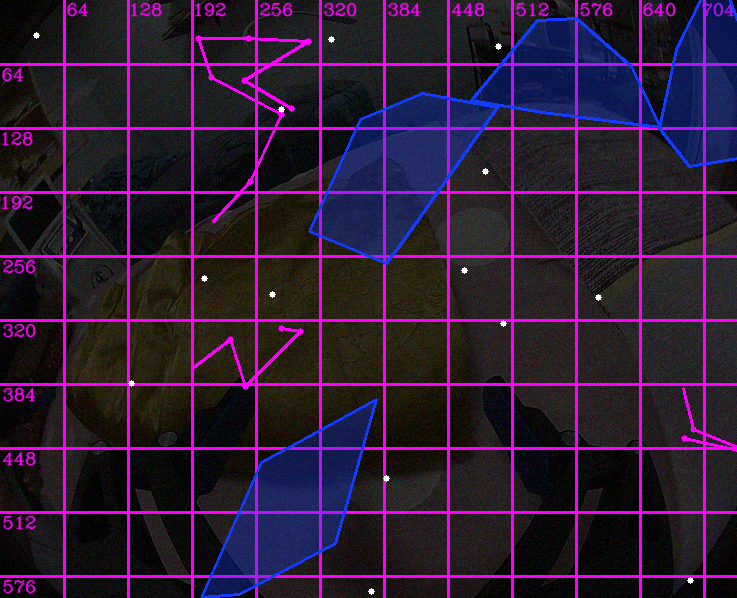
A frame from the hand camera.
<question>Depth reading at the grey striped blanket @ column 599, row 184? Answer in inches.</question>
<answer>approximately 6.3 inches</answer>
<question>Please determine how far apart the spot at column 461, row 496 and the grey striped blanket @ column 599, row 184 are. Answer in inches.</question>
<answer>approximately 9.7 inches</answer>
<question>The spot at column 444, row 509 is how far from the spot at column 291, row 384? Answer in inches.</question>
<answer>approximately 4.2 inches</answer>
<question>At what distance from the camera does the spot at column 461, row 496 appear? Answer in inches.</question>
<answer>approximately 4.7 inches</answer>
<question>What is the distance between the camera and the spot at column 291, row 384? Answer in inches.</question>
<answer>approximately 5.5 inches</answer>
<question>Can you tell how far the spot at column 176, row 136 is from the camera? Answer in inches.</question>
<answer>approximately 54.8 inches</answer>
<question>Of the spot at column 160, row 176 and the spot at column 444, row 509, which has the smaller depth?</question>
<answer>the spot at column 444, row 509</answer>
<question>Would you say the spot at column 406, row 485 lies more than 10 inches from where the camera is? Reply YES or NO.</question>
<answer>NO</answer>
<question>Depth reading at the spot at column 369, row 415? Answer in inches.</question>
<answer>approximately 5.0 inches</answer>
